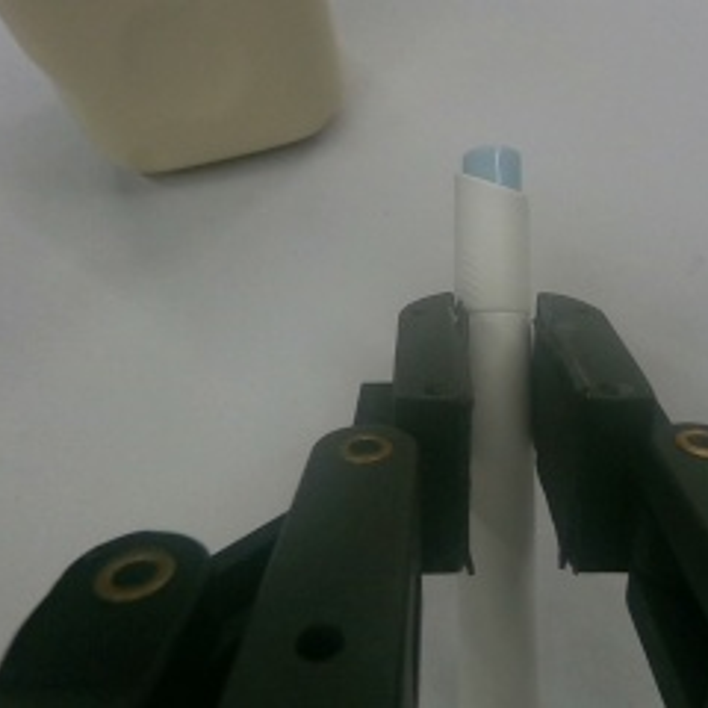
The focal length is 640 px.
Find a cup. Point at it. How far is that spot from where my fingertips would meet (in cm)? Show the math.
Where the fingertips would meet: pixel (501, 391), depth: about 11.2 cm
Cup: pixel (181, 75), depth: about 17.2 cm
Forward = object depth - fingertip depth = 17.2 - 11.2 = 6.0 cm
Right of the fingertips: about -8.1 cm
Down from the fingertips: about -8.2 cm
Total distance = sqrt(forward^2 + right^2 + down^2) = sqrt(6.0^2 + (-8.1)^2 + (-8.2)^2) = 13.0 cm
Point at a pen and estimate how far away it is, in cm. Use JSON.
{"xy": [494, 296], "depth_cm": 10.0}
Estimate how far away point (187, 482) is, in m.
0.152
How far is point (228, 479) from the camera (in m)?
0.152
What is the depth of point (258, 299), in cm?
17.9
